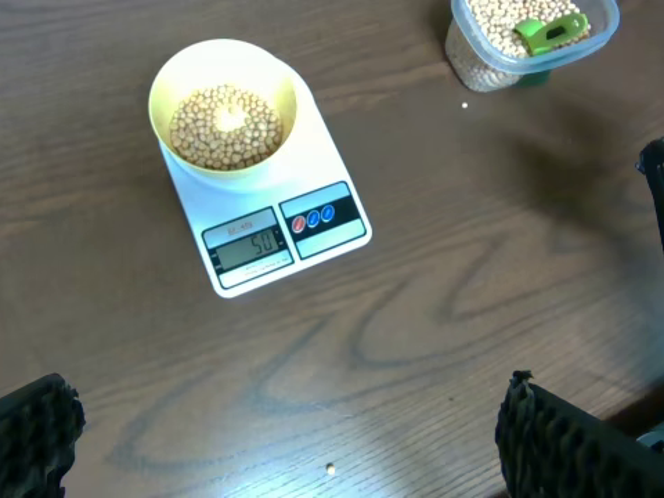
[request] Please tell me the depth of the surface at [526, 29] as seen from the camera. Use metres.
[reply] 0.457 m
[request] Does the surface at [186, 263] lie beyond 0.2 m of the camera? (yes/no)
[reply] Yes
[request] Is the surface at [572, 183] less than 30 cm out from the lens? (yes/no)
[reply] No
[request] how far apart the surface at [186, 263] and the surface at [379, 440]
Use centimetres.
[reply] 22.7 cm
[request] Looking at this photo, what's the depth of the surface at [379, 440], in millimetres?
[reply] 385 mm
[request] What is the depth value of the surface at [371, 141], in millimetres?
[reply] 459 mm
